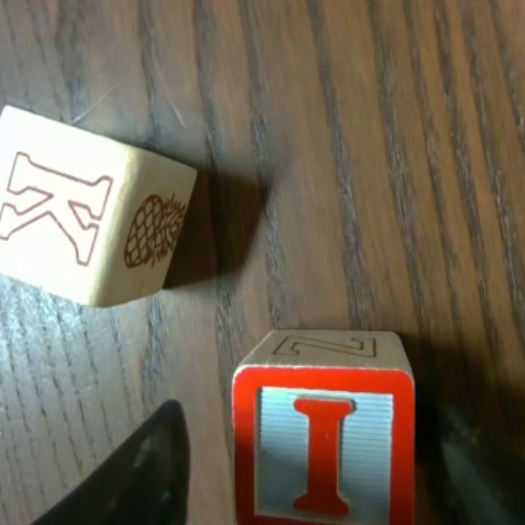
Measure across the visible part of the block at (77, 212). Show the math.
Real size ~ 2.9 cm
Endpoints: (52, 292), (102, 138)
Size in pixels = sqrt((102 - 52)**2 + (292 - 138)**2) = 162 px
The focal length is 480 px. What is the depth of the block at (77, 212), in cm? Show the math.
Depth = focal length * real size / size in pixels = 480 * 2.9 / 162 = 8.6 cm
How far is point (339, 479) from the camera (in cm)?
7.7
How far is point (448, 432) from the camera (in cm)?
7.4
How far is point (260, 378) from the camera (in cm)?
7.9
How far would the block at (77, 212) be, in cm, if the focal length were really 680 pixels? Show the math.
Depth = focal length * real size / size in pixels = 680 * 2.9 / 162 = 12.2 cm
